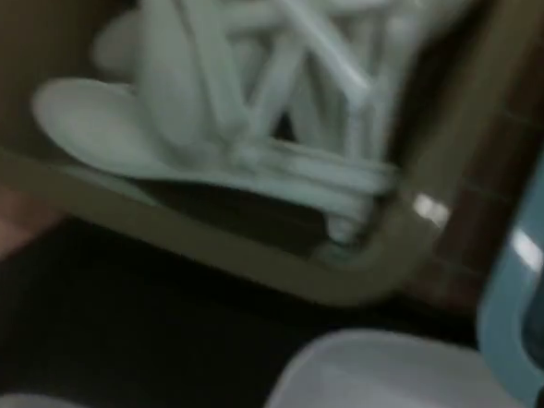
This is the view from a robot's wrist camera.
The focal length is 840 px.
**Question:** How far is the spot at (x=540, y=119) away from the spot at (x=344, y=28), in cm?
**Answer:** The direct distance between the spot at (x=540, y=119) and the spot at (x=344, y=28) works out to 10.2 cm.

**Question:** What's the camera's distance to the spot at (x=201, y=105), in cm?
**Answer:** The spot at (x=201, y=105) sits 35.0 cm from the camera.

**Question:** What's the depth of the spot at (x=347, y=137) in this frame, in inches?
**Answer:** The estimated depth of the spot at (x=347, y=137) from the camera is 13.6 in.

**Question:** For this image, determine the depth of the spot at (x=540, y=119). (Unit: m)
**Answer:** Relative to the camera, the spot at (x=540, y=119) sits at a depth of 0.368 m.

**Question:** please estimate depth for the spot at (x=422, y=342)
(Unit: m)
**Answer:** The spot at (x=422, y=342) lies at roughly 0.350 m from the camera.

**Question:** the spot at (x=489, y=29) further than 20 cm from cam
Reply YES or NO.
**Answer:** YES.

